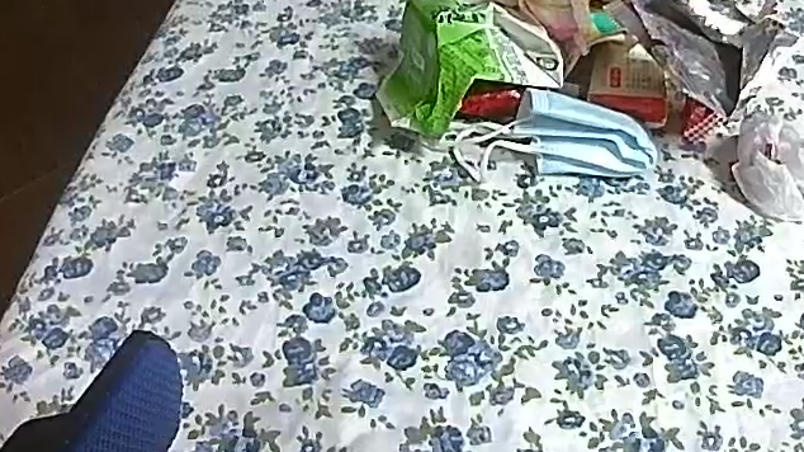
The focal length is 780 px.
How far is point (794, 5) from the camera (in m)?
0.56
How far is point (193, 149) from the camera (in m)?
0.42
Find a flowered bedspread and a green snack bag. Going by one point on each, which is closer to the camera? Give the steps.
Flowered bedspread: pixel (511, 433), depth ≈ 29.8 cm
Green snack bag: pixel (454, 38), depth ≈ 40.3 cm
Comparison: 29.8 < 40.3
Closer to the camera: flowered bedspread
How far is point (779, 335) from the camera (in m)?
0.34
